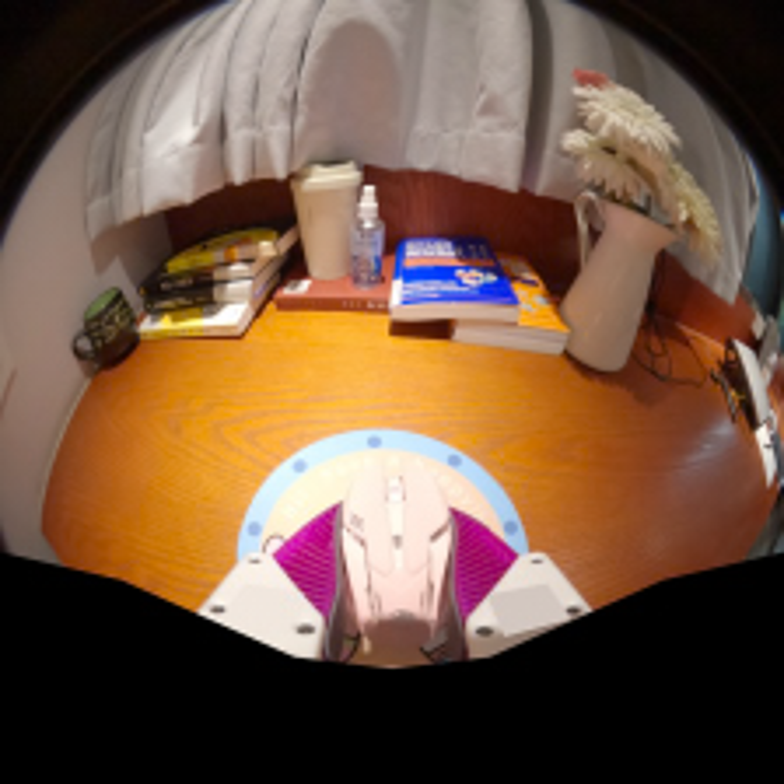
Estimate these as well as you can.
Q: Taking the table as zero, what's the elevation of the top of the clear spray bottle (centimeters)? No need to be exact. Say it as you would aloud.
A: Fifteen centimetres
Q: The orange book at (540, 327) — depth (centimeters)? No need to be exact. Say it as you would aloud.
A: Thirty-three centimetres
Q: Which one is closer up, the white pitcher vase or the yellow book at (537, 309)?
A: The white pitcher vase
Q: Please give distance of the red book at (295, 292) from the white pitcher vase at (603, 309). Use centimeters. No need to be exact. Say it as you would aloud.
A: Forty centimetres
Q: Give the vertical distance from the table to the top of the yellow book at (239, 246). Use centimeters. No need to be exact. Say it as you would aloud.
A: Ten centimetres
